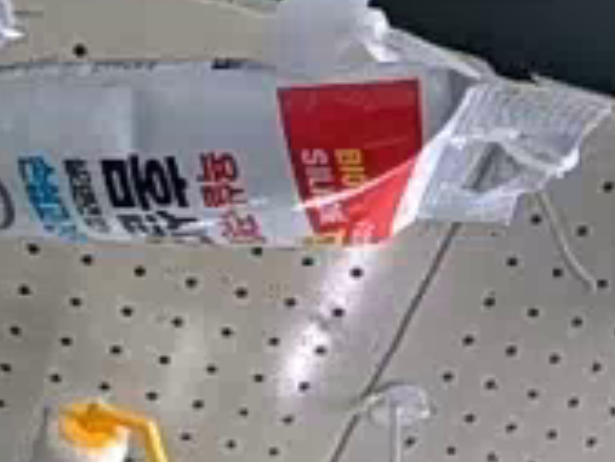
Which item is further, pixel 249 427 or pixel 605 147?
pixel 249 427

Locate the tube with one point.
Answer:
(140, 158)

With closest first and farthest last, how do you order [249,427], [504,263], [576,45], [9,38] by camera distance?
[9,38] → [576,45] → [504,263] → [249,427]

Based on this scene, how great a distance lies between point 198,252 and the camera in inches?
16.74

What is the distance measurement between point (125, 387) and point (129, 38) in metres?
0.219

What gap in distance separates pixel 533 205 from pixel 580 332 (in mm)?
101

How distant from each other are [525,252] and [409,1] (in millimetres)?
157

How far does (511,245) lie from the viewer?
0.451 m

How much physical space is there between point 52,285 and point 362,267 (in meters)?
0.170

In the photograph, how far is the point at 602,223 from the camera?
0.453 meters

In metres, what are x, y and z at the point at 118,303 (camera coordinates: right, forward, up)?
(-0.106, 0.436, -0.040)

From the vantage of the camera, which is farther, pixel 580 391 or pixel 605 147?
pixel 580 391

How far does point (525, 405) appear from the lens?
0.524 m

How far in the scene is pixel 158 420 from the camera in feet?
1.606

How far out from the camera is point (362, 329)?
471 mm

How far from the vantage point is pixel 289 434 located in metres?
0.511

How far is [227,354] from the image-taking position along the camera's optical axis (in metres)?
0.468

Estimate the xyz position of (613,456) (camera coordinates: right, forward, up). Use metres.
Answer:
(0.198, 0.560, -0.147)
